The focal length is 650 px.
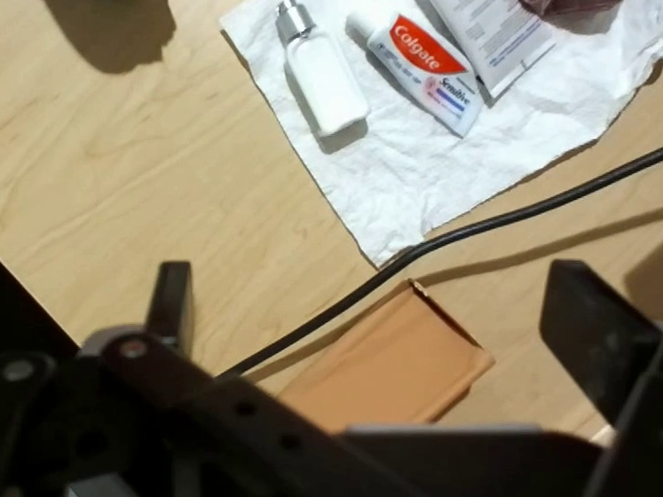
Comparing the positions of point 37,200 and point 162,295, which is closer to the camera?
point 162,295

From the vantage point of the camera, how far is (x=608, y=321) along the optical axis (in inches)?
5.59

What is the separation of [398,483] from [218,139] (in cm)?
32.8

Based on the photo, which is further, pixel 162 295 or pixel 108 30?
pixel 108 30

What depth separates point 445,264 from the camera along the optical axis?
1.366 feet

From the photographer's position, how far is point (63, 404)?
107 mm

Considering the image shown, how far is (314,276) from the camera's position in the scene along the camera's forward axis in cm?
40.4

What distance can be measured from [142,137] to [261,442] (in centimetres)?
32.2

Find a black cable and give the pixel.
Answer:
[532, 210]

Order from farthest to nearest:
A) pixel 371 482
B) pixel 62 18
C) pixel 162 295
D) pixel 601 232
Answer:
1. pixel 601 232
2. pixel 62 18
3. pixel 162 295
4. pixel 371 482

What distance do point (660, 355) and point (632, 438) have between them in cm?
4.0

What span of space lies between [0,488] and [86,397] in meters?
0.030

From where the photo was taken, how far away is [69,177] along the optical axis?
14.65 inches

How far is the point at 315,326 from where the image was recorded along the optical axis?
36.3cm

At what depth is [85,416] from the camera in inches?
4.32

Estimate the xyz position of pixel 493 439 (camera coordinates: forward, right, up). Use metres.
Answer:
(0.101, 0.024, -0.028)

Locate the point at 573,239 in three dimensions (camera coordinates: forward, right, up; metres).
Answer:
(0.427, 0.149, 0.006)

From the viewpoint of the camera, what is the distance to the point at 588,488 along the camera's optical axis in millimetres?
81
